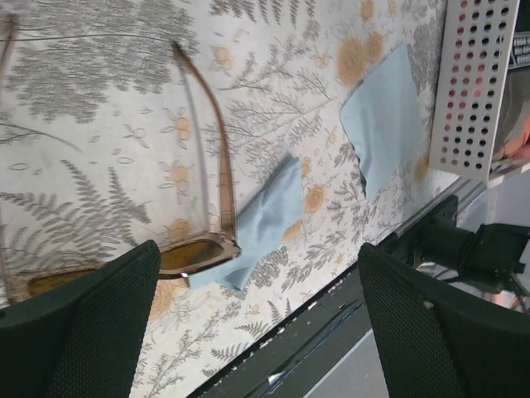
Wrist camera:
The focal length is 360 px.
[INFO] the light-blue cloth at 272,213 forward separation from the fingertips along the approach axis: 11.7 cm
